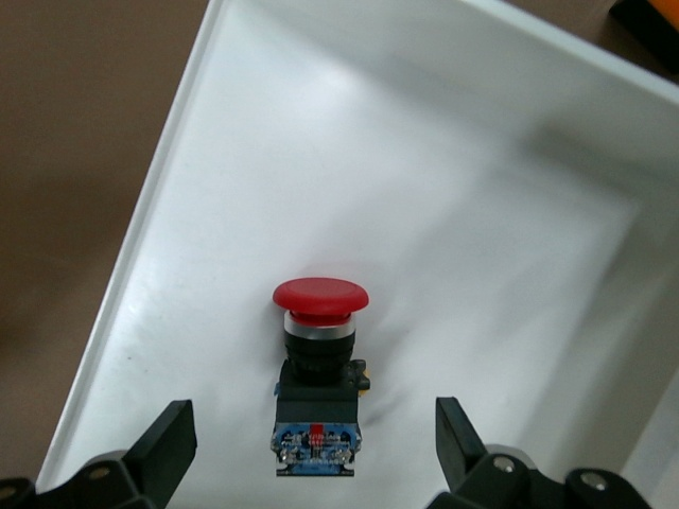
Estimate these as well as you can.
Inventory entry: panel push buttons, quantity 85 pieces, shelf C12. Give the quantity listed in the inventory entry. 85 pieces
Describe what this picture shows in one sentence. A red mushroom-head push button with a black body and a blue contact block lies in a white tray, with two black gripper fingers at the bottom edge of the view.
camera to the button at (x=317, y=372) longer than camera to pixel (x=104, y=448)? Yes or no? No.
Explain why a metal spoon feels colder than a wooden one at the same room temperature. Metal conducts heat away from your hand faster than wood does.
How far does pixel (x=332, y=223) sit from the button at (x=317, y=372)? Tell me briefly. I'd say 6.5 cm.
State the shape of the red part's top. It is a rounded, shallow dome like a mushroom cap.
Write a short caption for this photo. Red push button in a white tray
